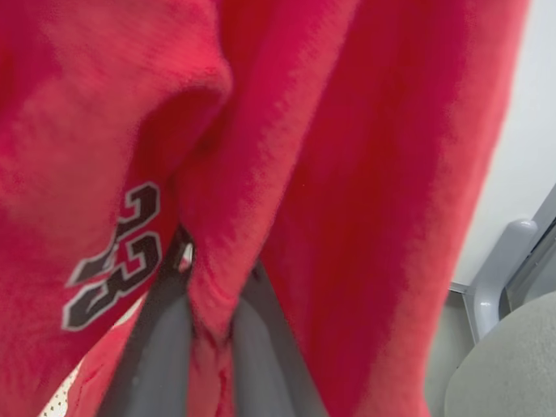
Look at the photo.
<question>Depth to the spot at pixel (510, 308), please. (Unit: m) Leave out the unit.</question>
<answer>0.731</answer>
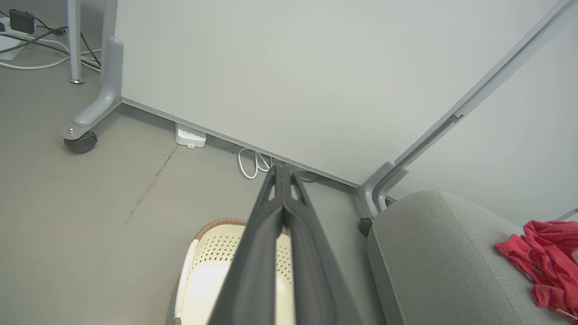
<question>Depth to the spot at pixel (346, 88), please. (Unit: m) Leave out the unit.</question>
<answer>0.648</answer>
